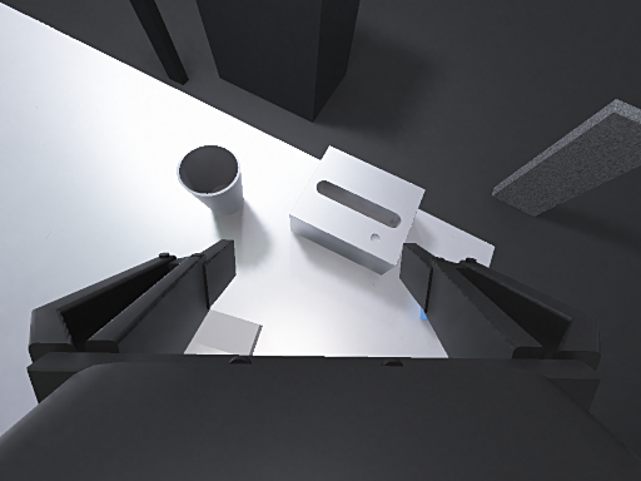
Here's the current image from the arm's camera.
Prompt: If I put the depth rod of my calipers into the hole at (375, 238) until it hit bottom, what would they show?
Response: about 4 mm

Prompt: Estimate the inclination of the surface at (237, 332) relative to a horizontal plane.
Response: about 0 deg

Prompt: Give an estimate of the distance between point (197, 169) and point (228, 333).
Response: about 210 mm

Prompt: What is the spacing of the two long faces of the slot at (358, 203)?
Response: about 22 mm

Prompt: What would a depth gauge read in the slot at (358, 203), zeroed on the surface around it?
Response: about 39 mm

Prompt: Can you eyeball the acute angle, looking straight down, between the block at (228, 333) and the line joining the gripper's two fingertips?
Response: about 15 deg

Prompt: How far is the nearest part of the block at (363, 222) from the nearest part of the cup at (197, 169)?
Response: about 72 mm

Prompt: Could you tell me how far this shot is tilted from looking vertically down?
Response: about 19 deg

